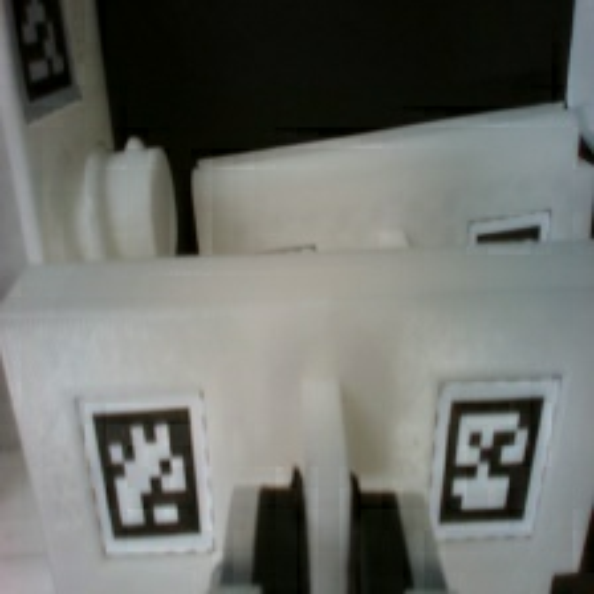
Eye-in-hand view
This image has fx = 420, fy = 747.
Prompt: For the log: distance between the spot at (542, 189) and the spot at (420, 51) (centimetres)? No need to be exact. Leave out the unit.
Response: 5

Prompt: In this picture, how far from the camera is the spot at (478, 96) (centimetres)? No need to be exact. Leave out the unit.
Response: 14

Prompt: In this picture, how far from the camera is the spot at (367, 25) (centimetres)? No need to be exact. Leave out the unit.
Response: 13

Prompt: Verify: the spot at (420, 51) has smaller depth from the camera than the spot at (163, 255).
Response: nope

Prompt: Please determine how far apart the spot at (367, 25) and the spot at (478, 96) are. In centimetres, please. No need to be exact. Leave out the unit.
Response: 4

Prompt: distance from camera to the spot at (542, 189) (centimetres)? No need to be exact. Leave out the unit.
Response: 13

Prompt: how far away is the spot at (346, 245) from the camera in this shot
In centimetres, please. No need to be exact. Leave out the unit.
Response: 14

